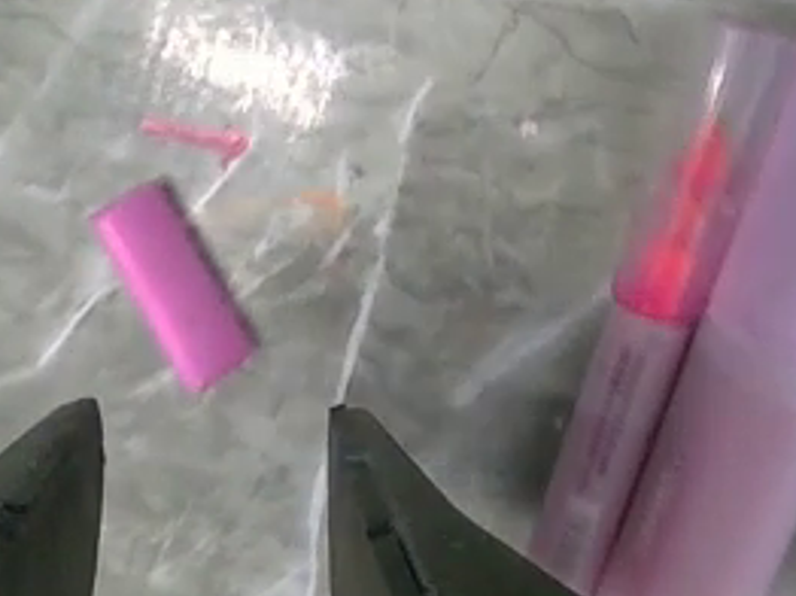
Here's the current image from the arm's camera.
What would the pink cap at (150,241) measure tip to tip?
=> Approximately 3 centimeters.
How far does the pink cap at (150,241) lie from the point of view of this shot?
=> 18 centimeters, roughly.
